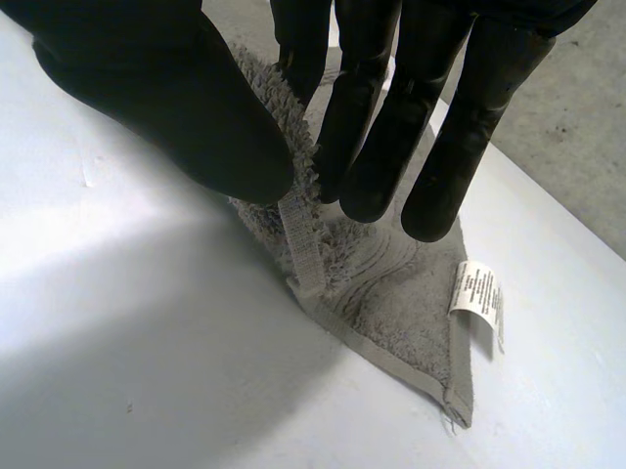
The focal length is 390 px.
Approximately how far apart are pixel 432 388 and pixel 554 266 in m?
0.27

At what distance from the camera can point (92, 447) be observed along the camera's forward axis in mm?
100

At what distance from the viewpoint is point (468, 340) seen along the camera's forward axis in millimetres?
203

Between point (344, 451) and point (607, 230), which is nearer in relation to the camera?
point (344, 451)

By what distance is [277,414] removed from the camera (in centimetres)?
12.8

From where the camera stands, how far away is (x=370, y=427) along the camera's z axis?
0.462 ft

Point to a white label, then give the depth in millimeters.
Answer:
[477, 290], 215 millimeters

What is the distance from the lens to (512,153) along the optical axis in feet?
2.00

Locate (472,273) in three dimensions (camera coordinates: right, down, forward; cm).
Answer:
(9.7, 2.5, 22.7)

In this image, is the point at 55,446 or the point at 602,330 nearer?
the point at 55,446

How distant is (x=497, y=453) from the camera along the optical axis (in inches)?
6.47

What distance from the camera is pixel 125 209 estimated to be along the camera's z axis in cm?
15.5

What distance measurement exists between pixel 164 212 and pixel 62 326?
60 mm

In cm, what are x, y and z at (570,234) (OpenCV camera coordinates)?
(33.5, 0.5, 49.0)

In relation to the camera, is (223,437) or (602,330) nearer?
(223,437)

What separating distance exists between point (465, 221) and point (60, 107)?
29.4 cm

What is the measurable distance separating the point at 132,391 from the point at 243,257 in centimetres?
6.7

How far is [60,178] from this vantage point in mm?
151
